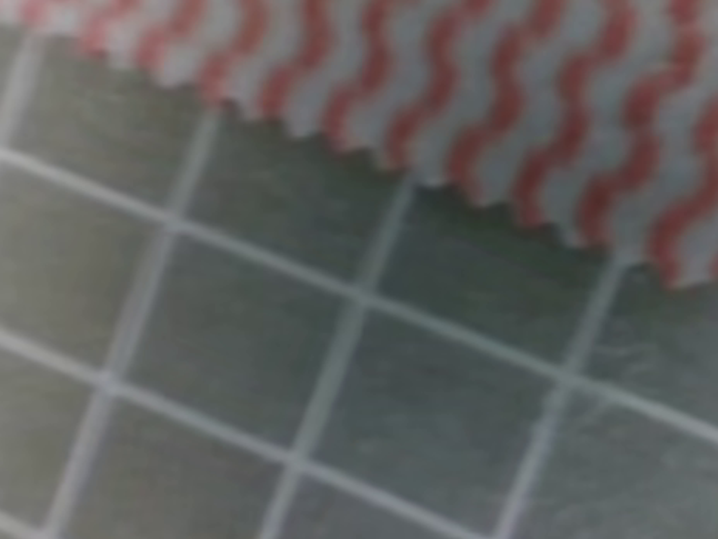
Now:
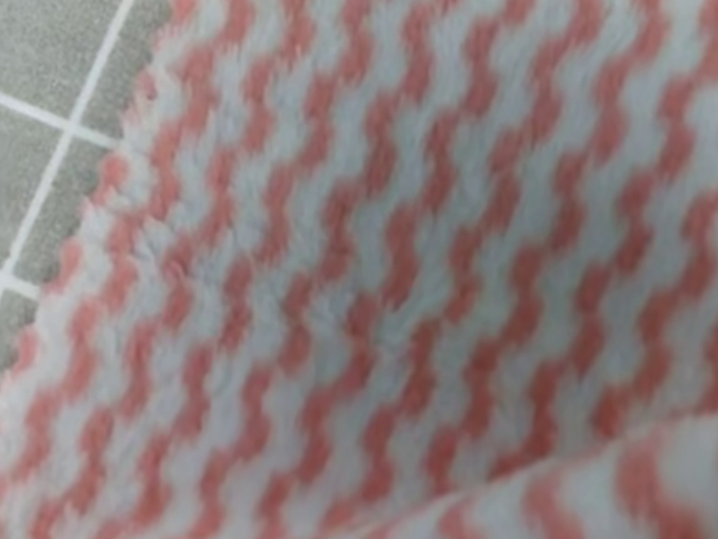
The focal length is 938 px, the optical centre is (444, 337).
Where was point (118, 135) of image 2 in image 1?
out of view
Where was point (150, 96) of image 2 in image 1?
out of view
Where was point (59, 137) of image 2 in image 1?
out of view
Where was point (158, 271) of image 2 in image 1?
out of view
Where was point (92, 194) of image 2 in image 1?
out of view
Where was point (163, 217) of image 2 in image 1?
out of view
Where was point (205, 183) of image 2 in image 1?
out of view
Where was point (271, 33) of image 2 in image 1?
out of view
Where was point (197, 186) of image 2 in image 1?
out of view
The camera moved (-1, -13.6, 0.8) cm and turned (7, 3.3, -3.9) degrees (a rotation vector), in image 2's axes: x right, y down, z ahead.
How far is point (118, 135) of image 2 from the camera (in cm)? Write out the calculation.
In image 1: out of view, so can't triangulate
Estimated depth: about 22.2 cm
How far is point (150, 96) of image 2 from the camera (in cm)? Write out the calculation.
In image 1: out of view, so can't triangulate
Estimated depth: about 22.2 cm
